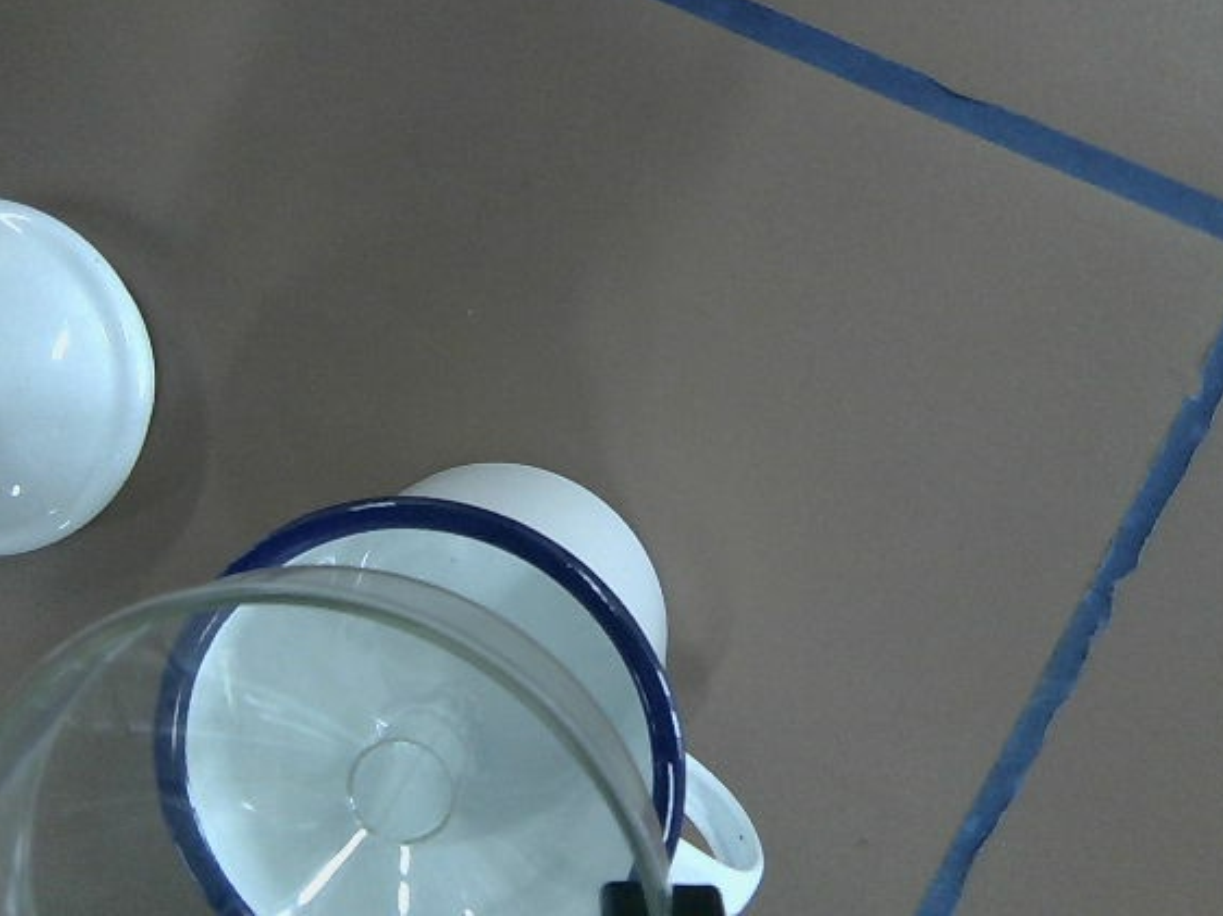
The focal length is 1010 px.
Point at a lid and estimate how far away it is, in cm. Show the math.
Position in the image: (20, 340)
Edge pixels: (23, 205), (23, 551)
Size in the image = 551 - 205 = 346 px
Real size ~ 10.2 cm
Depth = focal length * real size / size in the image = 1010 * 10.2 / 346 = 29.8 cm
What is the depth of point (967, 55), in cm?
27.5
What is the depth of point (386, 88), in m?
0.29
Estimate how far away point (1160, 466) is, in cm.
27.8
